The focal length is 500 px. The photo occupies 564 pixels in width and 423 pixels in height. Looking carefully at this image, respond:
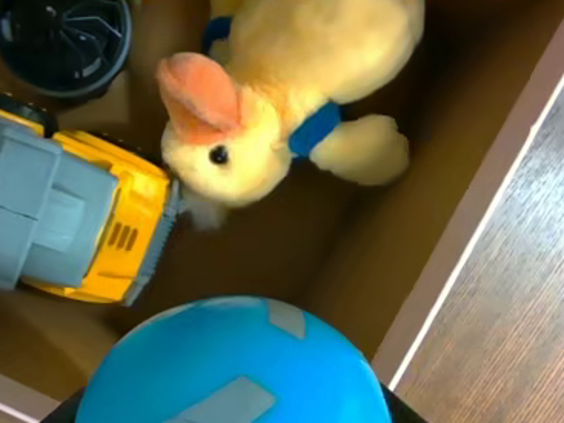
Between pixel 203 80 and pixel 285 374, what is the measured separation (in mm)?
111

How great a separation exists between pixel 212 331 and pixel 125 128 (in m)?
0.157

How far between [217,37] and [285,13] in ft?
0.136

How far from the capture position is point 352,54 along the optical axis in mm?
166

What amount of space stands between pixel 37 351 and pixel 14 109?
8.7cm

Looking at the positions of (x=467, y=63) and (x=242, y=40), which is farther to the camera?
(x=467, y=63)

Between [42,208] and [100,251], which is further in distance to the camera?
[100,251]

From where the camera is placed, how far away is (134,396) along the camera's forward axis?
6.8cm

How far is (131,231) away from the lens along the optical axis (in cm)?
16.8

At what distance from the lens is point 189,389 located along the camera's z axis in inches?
2.64

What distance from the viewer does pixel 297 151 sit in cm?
18.3

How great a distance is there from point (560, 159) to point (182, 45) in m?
0.189

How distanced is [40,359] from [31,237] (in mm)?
37

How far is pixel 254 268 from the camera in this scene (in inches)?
8.79

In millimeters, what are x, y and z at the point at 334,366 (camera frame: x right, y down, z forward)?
(8, 23, 75)

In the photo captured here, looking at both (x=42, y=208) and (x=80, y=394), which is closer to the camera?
(x=80, y=394)

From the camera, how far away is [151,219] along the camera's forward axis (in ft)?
0.568

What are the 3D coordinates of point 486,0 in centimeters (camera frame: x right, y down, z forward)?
(7.4, -7.7, 19.3)

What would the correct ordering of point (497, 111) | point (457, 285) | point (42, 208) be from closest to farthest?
point (42, 208) → point (497, 111) → point (457, 285)

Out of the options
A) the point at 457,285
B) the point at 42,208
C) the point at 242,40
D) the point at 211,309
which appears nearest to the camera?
the point at 211,309

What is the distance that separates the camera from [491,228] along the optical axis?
0.251 metres

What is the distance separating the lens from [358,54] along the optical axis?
166 mm

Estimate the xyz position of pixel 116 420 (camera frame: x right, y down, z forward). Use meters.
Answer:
(-0.023, 0.029, 0.066)
